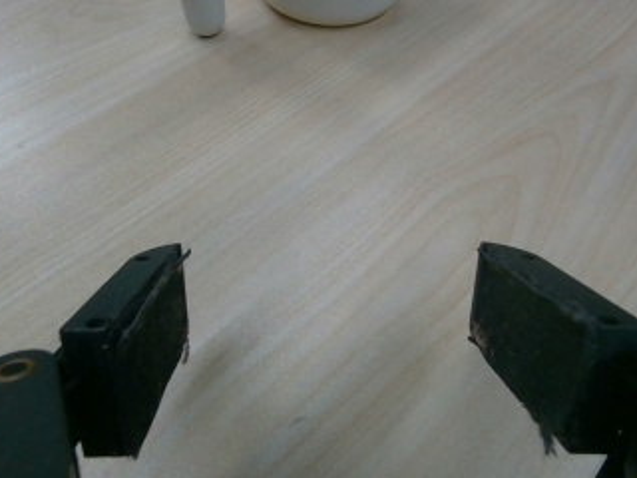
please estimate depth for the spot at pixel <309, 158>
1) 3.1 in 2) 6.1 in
2) 6.1 in
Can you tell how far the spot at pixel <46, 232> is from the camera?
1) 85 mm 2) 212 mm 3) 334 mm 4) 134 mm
4) 134 mm
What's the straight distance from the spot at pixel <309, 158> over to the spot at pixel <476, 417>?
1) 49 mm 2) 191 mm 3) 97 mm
3) 97 mm
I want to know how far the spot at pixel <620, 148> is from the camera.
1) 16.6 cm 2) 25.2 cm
1) 16.6 cm
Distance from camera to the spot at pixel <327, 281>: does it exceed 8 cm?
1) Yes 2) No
1) Yes
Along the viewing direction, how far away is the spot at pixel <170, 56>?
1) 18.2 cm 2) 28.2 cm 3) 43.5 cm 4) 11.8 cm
1) 18.2 cm
